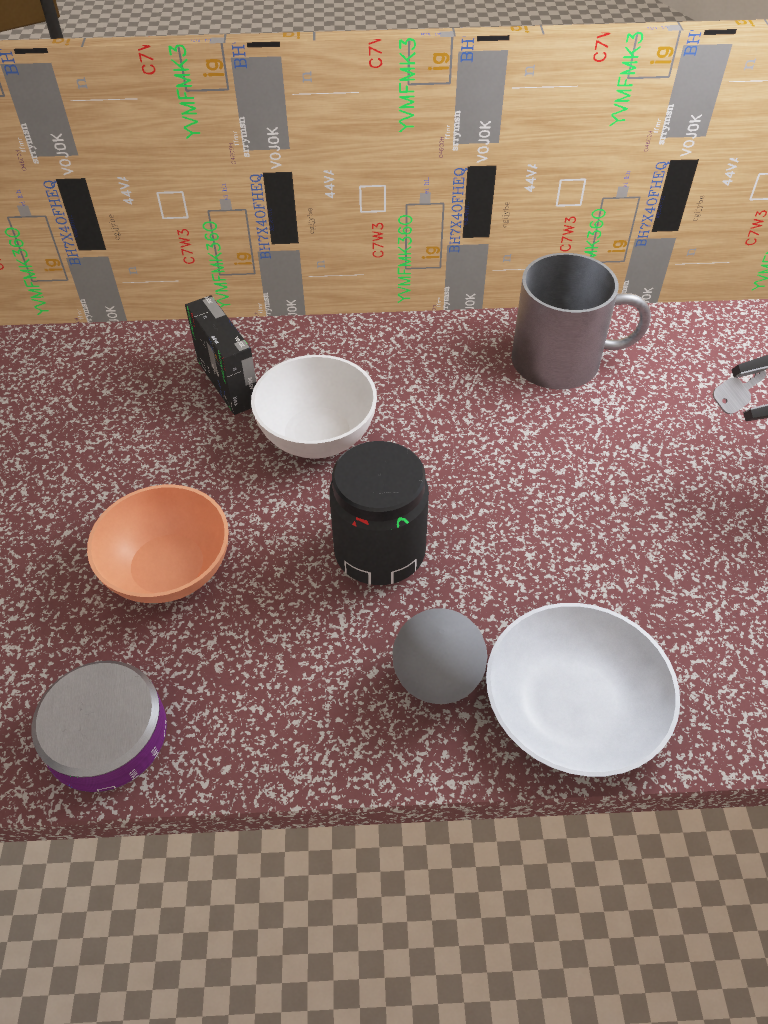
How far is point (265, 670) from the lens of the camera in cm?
66.1

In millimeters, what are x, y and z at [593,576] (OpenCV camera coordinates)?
(167, 51, 711)

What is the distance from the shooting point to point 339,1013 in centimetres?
130.3

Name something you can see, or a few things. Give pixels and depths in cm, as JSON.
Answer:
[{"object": "box", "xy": [222, 353], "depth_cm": 77.2}, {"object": "bowl", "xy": [158, 543], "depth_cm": 72.9}]

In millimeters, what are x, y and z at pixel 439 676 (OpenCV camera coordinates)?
(37, 110, 598)

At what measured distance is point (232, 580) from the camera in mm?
711

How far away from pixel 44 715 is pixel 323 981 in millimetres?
928

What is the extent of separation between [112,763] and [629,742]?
0.35 m

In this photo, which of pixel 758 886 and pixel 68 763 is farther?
pixel 758 886

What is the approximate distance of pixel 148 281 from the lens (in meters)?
1.14

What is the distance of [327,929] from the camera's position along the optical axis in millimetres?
1373

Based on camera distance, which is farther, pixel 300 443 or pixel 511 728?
pixel 300 443

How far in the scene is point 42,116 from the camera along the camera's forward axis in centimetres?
96.6

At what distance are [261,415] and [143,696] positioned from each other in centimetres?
27.9

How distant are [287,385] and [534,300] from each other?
23.2 cm

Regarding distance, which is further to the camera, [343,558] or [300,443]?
[300,443]

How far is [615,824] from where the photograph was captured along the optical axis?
4.823 feet

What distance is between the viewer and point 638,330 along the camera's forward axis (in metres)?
0.83
